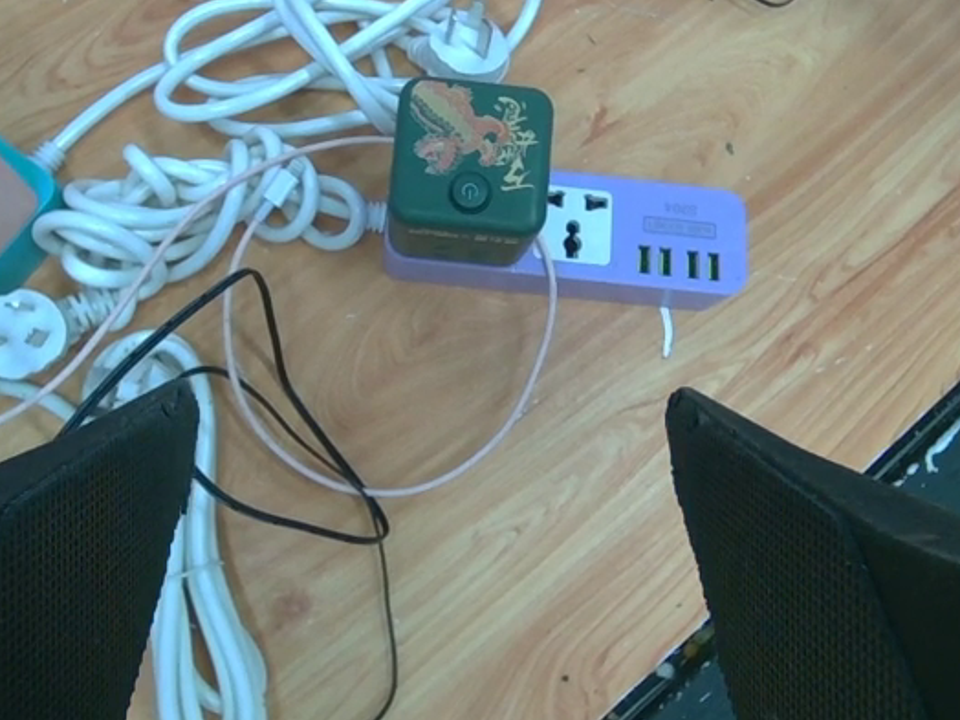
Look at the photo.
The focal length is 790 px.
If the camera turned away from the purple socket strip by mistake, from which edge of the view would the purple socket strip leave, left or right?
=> right
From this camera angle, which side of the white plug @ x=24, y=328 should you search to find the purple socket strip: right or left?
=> right
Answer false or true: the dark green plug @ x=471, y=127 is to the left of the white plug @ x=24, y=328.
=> false
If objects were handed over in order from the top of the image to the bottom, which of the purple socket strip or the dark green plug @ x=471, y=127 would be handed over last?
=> the purple socket strip
